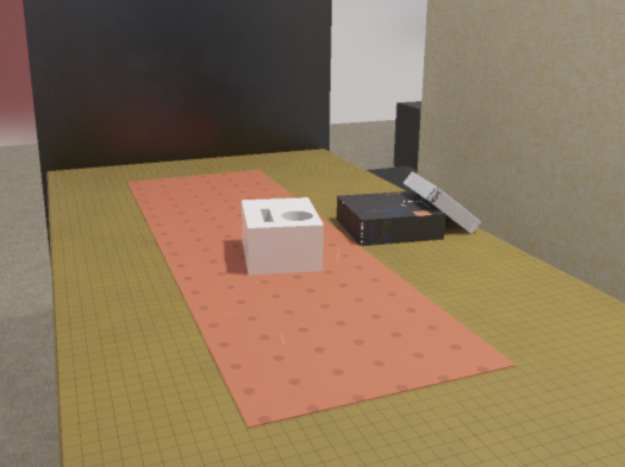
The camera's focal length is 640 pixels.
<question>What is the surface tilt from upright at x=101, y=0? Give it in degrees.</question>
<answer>0 degrees</answer>
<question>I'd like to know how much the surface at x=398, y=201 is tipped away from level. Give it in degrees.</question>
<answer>0 degrees</answer>
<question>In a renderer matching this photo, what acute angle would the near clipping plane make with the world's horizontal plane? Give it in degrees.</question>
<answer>70 degrees</answer>
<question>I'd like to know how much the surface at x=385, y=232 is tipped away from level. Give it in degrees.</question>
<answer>90 degrees</answer>
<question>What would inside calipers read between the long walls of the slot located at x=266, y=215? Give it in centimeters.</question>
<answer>1.1 cm</answer>
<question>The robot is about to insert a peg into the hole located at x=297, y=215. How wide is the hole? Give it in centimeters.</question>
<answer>3.7 cm</answer>
